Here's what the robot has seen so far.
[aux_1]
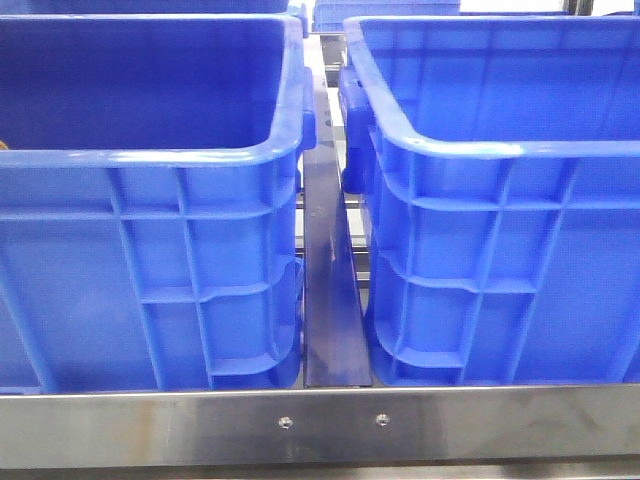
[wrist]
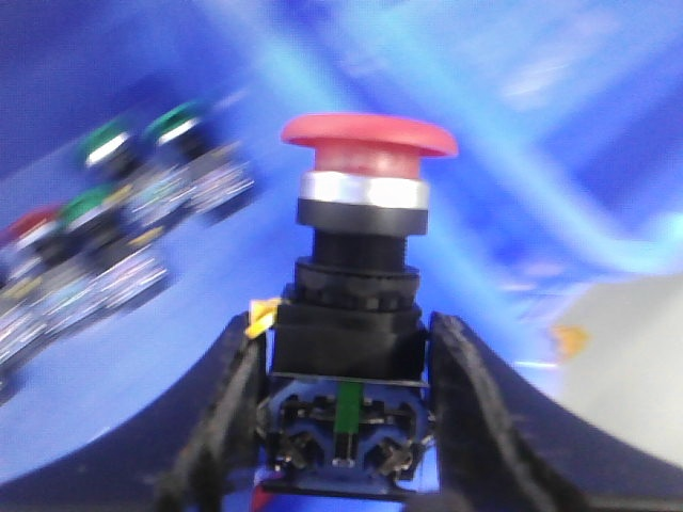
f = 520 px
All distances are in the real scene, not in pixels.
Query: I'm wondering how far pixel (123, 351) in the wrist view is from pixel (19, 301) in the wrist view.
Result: Close to 68 millimetres.
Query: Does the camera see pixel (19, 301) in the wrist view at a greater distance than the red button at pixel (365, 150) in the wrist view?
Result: yes
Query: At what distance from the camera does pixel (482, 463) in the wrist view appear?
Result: 81 millimetres, roughly.
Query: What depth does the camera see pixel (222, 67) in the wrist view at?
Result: Depth: 276 millimetres.
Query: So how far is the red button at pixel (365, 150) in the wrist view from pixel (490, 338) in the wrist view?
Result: Just about 132 millimetres.
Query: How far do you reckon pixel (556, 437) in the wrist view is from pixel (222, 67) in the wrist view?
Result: It comes to 253 millimetres.
